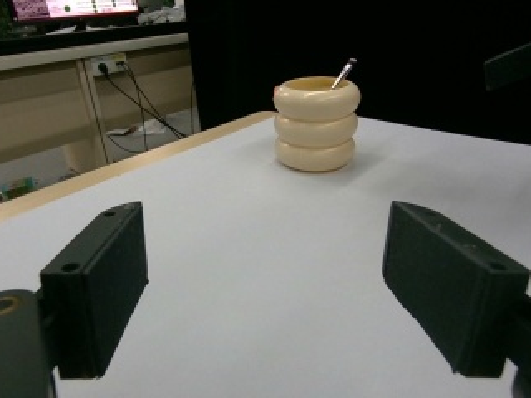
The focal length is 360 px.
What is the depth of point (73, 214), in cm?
39.0
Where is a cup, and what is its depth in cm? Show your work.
Location: (316, 120)
Endpoints: (274, 124), (357, 124)
Apparent span = 357 − 274 = 83 px
Real span ≈ 9.8 cm
Depth = focal length × real span ÷ apparent span = 360 × 9.8 ÷ 83 = 42.5 cm
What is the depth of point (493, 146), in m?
0.49
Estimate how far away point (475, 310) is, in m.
0.07
